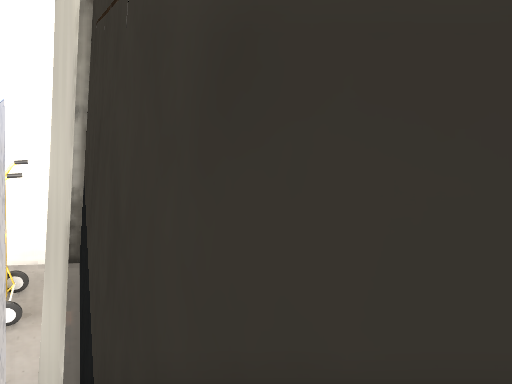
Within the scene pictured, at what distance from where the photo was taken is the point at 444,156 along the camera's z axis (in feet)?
0.384

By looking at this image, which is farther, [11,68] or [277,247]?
[11,68]

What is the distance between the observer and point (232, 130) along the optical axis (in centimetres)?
27.5

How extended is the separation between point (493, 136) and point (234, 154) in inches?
7.20

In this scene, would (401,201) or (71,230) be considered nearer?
(401,201)

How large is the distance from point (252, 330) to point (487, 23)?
189 mm

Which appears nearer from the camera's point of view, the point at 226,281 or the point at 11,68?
the point at 226,281

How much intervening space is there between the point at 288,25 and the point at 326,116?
0.066m

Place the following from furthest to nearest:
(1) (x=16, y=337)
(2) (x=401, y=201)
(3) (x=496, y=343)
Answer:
(1) (x=16, y=337) → (2) (x=401, y=201) → (3) (x=496, y=343)

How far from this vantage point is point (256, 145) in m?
0.238

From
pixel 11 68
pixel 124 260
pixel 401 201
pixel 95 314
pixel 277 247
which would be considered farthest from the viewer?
pixel 11 68

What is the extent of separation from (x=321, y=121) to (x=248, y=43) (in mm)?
107

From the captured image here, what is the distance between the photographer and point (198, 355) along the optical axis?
0.324 meters

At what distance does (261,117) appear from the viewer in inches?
9.17

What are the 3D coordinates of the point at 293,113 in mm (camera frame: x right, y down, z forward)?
(19, -39, 199)

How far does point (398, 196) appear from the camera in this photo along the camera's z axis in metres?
0.133

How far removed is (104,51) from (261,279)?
5.428 feet

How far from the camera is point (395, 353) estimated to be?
0.131 metres

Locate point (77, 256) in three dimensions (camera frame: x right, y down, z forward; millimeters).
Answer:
(-1744, 630, 3886)

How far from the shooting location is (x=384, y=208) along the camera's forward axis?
0.139m

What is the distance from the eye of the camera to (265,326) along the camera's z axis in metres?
0.217

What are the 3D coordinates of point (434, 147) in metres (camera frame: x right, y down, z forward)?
(0.054, -0.013, 0.120)

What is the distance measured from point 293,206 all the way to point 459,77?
99 mm
